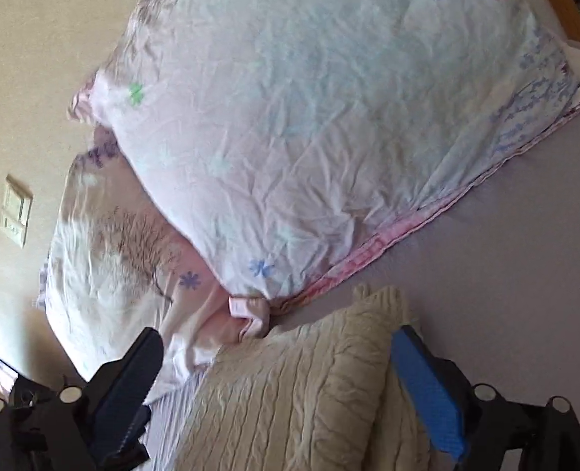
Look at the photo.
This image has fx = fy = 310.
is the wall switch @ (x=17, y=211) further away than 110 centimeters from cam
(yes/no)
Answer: no
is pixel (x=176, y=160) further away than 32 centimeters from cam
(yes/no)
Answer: no
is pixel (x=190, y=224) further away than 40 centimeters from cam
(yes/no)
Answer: no
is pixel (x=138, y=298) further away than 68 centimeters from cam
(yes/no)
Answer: no
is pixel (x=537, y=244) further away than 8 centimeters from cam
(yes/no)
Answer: yes
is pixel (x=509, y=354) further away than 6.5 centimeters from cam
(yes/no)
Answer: yes
